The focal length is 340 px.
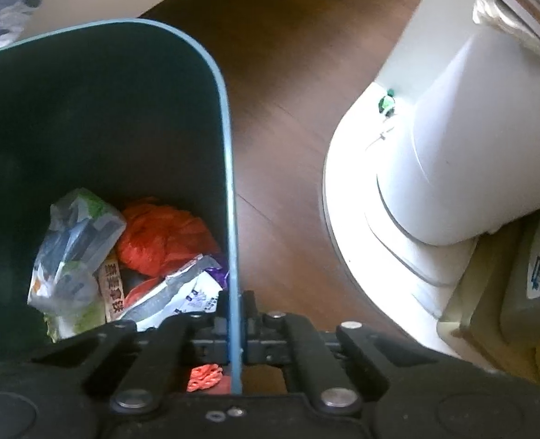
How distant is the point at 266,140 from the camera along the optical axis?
0.386m

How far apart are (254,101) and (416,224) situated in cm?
23.3

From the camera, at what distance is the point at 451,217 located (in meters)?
0.330

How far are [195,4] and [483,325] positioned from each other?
0.546 m

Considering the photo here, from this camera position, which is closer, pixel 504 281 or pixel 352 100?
pixel 504 281

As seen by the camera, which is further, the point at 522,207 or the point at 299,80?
the point at 299,80

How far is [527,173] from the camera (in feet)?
0.745

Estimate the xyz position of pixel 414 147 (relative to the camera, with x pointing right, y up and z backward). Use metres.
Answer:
(0.145, 0.070, -0.322)

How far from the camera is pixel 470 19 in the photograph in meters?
0.270

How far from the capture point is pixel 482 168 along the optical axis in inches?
10.19

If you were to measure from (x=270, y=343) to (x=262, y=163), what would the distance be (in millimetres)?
297

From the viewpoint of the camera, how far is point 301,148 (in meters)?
0.391

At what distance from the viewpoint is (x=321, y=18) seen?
1.525ft

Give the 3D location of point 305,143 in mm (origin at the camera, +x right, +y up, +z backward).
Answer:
(42, 87, -395)

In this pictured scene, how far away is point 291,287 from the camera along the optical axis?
1.129 feet

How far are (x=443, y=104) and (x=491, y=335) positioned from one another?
0.813 feet

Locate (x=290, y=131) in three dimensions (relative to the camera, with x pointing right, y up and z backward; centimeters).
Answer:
(2.5, 10.1, -39.5)

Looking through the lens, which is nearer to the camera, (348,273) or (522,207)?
(522,207)

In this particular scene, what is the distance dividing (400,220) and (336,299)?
117 millimetres

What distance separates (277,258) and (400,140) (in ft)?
0.591

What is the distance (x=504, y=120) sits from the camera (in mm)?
211
